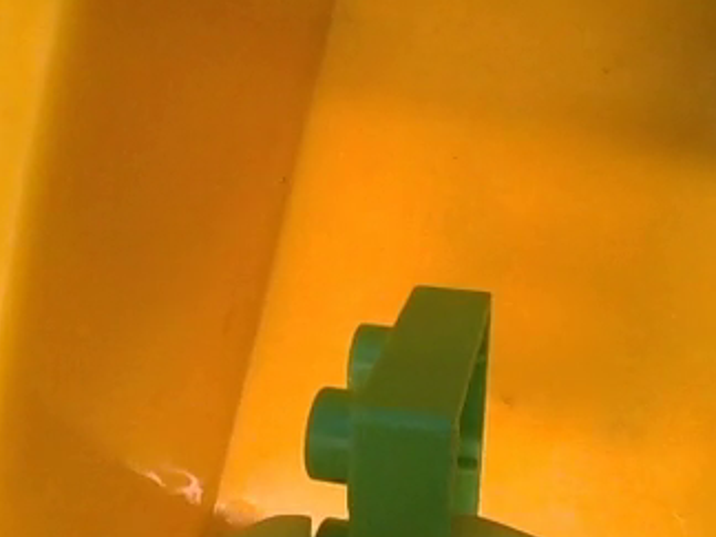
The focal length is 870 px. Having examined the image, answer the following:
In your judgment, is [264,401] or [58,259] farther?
[264,401]

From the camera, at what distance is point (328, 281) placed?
0.162 metres

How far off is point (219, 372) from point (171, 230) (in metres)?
0.041

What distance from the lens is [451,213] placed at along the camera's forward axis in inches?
6.06

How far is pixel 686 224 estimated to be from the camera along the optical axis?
0.473 ft

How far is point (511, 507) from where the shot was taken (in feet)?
0.520

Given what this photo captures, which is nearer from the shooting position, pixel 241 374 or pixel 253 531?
pixel 253 531

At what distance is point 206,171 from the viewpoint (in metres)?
0.127

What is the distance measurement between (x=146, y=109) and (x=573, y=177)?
0.076 m

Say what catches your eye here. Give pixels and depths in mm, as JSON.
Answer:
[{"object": "light green lego", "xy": [412, 451], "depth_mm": 76}]

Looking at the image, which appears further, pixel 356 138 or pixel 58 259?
pixel 356 138

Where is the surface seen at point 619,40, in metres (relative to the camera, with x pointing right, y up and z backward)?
(0.044, 0.038, -0.143)

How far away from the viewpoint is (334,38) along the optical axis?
0.506 ft

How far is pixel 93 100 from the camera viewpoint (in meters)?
0.095

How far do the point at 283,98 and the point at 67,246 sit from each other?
56mm

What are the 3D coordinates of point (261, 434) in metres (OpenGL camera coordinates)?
(-0.019, -0.032, -0.169)

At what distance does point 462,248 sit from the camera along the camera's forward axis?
15.4cm

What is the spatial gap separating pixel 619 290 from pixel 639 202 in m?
0.016
